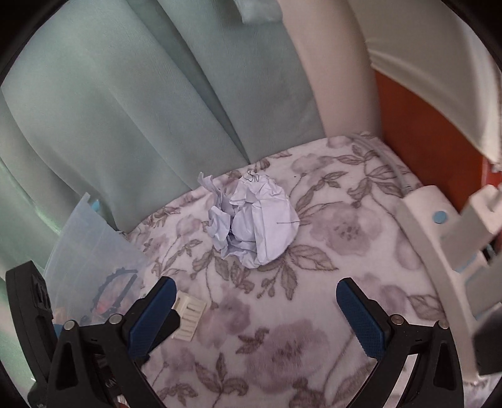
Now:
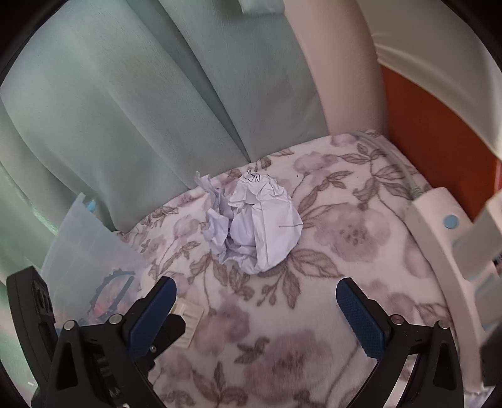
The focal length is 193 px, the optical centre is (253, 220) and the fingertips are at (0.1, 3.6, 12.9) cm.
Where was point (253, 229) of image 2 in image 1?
[253, 226]
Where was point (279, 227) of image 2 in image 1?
[277, 223]
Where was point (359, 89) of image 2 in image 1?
[353, 93]
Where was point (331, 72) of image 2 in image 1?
[326, 77]
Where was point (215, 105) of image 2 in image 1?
[216, 109]
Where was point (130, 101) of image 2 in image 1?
[133, 103]
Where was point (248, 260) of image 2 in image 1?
[249, 254]
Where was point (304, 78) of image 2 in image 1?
[301, 83]
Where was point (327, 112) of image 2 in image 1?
[323, 116]
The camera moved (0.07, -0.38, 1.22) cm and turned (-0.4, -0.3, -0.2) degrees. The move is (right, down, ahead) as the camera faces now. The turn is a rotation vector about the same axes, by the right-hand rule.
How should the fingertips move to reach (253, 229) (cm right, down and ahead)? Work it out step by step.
Same point in image 1: (253, 226)
Lens distortion: small
Without the rotation = (253, 226) rotated by (0.4, 0.3, 0.2) degrees = (254, 225)
Disparity in y = 225 - 229 = -4 px, too small to triangulate
Depth ≈ 15.9 cm
Right of the camera = (x - centre x) × depth / focal length = (253 - 253) × 15.9 / 193 = 0.0 cm
Down from the camera = (y - centre y) × depth / focal length = (229 - 220) × 15.9 / 193 = 0.7 cm
Offset = (right, down, depth) - fingertips = (0.0, 0.7, 15.9) - (0.1, 3.6, 12.9) = (-0.1, -2.9, 3.0) cm
Between the fingers? no
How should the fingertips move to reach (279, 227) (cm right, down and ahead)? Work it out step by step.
Same point in image 1: (277, 223)
Lens distortion: small
Without the rotation = (277, 223) rotated by (0.4, 0.3, 0.2) degrees = (278, 222)
Disparity in y = 222 - 227 = -5 px, too small to triangulate
Depth ≈ 15.2 cm
Right of the camera = (x - centre x) × depth / focal length = (279 - 253) × 15.2 / 193 = 2.0 cm
Down from the camera = (y - centre y) × depth / focal length = (227 - 220) × 15.2 / 193 = 0.6 cm
Offset = (right, down, depth) - fingertips = (2.0, 0.6, 15.2) - (0.1, 3.6, 12.9) = (1.9, -3.0, 2.3) cm
Between the fingers? no
